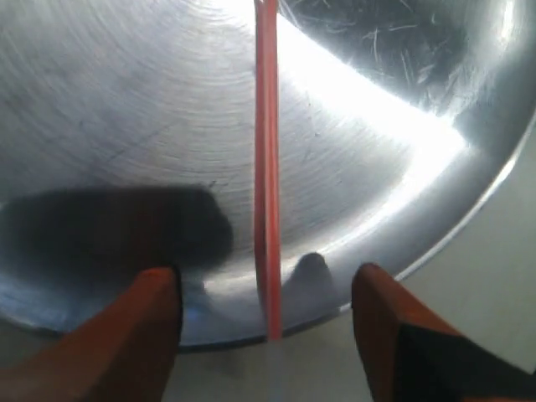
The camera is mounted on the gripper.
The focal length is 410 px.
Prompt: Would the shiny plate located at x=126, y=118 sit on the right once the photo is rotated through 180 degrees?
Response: yes

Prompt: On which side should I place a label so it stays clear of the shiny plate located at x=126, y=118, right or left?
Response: right

